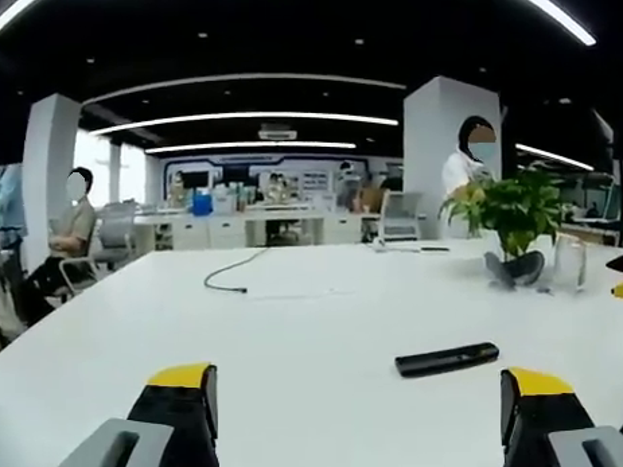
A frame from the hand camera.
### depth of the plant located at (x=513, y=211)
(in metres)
approximately 0.613 m

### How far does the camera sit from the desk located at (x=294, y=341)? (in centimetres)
approximately 43.5 cm

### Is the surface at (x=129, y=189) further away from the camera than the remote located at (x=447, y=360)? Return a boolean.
true

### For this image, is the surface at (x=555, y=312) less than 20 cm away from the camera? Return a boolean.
false

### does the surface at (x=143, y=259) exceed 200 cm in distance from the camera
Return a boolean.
false

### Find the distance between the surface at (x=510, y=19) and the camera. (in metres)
approximately 1.473 m

